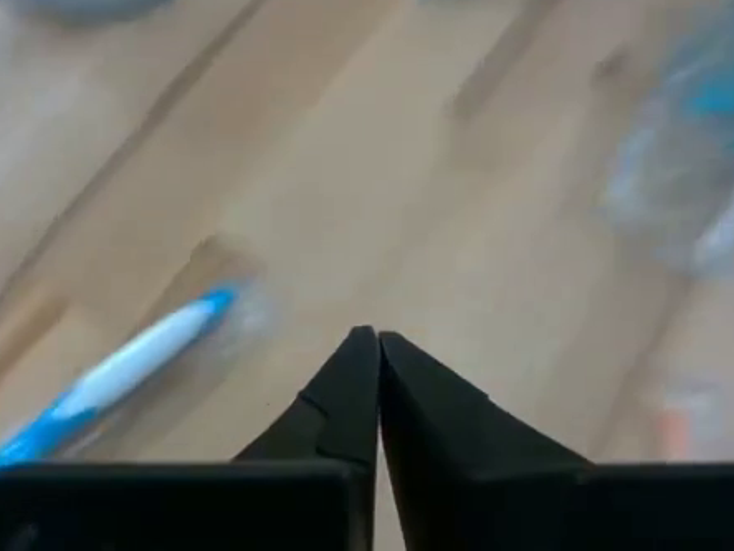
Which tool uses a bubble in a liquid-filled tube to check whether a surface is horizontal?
A spirit level

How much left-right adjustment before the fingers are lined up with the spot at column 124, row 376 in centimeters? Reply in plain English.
I need to move sideways to line up with the spot at column 124, row 376, and the move is 7.9 centimeters left.

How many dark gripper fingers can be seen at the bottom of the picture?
There are two dark gripper fingers.

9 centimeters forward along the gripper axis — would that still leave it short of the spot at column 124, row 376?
No.

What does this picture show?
A blurry view past a black gripper shows a light wooden surface with a slim blue and white object on the left and some clear, plastic-looking items at the right.

